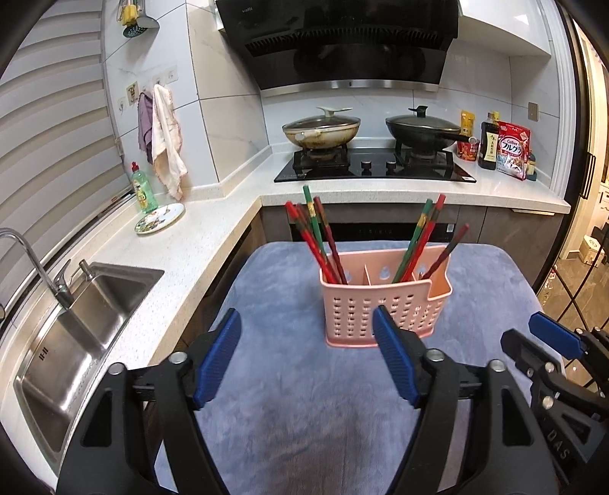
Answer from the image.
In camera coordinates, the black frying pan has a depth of 694 millimetres.
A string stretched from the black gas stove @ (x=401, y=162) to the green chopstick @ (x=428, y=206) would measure 679 millimetres.
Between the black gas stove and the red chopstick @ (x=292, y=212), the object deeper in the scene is the black gas stove.
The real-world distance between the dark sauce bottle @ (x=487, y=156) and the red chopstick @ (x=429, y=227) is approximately 903 millimetres.
